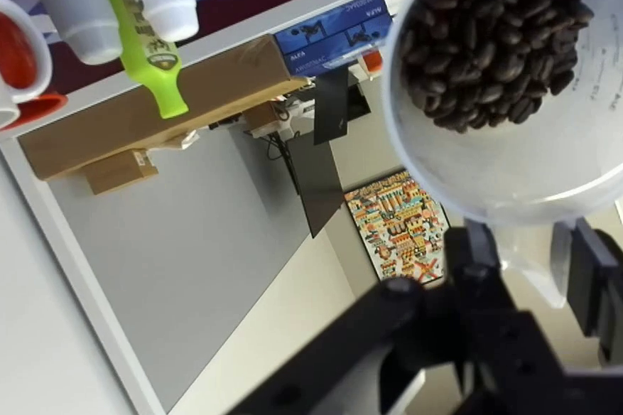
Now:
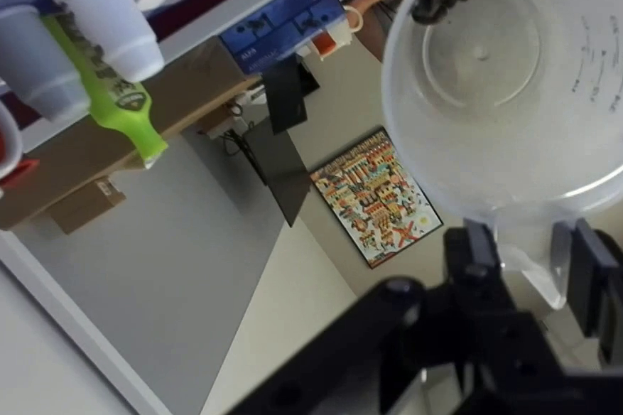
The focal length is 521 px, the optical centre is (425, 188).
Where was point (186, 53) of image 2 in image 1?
[239, 45]
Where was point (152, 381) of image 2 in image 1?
[143, 356]
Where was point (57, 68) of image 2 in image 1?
[98, 13]
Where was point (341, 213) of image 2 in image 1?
[367, 237]
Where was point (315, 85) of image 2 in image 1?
[367, 111]
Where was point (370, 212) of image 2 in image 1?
[396, 241]
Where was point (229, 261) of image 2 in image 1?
[246, 259]
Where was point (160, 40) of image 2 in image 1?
[219, 27]
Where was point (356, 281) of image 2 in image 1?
hidden
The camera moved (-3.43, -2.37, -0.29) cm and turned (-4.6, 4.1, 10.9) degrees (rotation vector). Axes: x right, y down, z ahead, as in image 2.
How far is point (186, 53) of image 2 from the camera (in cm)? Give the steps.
Match in image 1: (239, 45)
Lens distortion: small
Corrected for the turn = (239, 45) rotated by (4.6, -4.1, -10.9) degrees = (162, 38)
Parallax in x = 162 - 186 = -24 px
Pixels from centre = 162 - 425 = -263 px
Depth = (focal length * move right - pixels from centre * move ahead) / parallax = (521 * (-3.43) - (-263) * (-0.29)) / (-24) = (-1787.03 - 76.27) / (-24) = -1863.3 / (-24) = 77.6 cm
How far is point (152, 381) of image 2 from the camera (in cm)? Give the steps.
Match in image 1: (143, 356)
Lens distortion: small
Corrected for the turn = (143, 356) rotated by (4.6, -4.1, -10.9) degrees = (136, 371)
Parallax in x = 136 - 152 = -16 px
Pixels from centre = 136 - 425 = -289 px
Depth = (focal length * move right - pixels from centre * move ahead) / parallax = (521 * (-3.43) - (-289) * (-0.29)) / (-16) = (-1787.03 - 83.81) / (-16) = -1870.84 / (-16) = 116.9 cm
